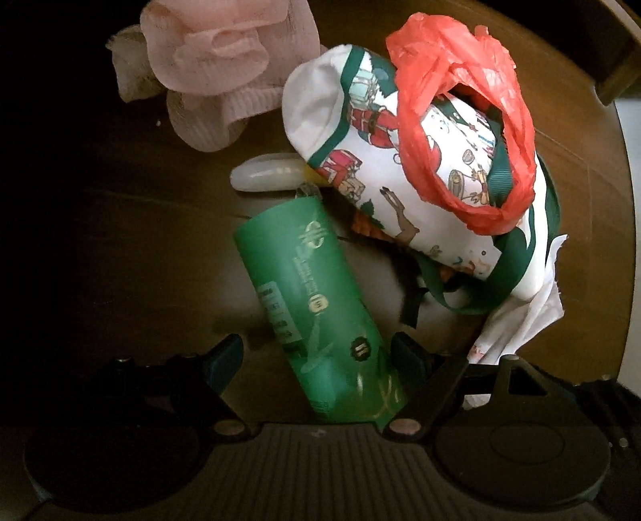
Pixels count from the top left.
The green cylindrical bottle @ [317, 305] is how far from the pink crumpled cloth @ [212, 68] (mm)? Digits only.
116

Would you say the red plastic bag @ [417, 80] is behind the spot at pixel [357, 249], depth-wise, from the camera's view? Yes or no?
no

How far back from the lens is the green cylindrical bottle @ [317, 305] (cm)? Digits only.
12.0

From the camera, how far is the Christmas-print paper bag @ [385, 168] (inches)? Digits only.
5.0

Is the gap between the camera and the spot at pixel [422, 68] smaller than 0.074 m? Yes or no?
no

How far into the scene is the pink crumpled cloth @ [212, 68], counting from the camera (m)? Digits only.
0.107

